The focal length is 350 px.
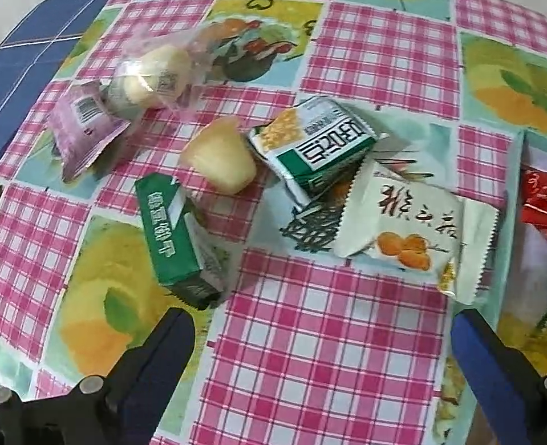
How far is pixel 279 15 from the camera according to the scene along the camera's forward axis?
290 mm

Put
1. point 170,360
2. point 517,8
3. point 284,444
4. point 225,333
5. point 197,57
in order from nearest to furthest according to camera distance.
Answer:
point 170,360 < point 284,444 < point 225,333 < point 197,57 < point 517,8

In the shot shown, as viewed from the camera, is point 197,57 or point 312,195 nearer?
point 312,195

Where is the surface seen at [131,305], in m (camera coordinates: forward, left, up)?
(0.204, 0.090, -0.051)

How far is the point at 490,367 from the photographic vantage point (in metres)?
0.072

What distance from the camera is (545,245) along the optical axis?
17.6 centimetres

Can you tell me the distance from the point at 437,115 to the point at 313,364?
19.2cm

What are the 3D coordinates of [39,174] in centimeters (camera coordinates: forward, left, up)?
(26.2, 21.1, 4.1)

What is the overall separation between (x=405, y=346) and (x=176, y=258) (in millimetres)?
128

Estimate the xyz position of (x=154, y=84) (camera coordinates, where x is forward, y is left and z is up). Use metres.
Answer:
(0.227, 0.087, 0.097)

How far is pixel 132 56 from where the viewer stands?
0.229 meters

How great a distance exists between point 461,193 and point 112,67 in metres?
0.334

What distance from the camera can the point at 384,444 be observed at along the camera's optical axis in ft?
0.500

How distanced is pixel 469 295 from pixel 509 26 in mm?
290

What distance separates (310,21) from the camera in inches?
11.07

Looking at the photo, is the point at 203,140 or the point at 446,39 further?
the point at 446,39

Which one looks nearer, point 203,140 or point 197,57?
point 203,140

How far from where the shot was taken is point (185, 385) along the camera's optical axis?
0.179 meters

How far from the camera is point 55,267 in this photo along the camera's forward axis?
0.223 meters

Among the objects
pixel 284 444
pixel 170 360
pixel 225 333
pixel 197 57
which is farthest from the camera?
pixel 197 57

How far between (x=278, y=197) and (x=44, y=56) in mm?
397

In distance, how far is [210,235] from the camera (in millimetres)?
217

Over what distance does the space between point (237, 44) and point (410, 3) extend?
0.175m
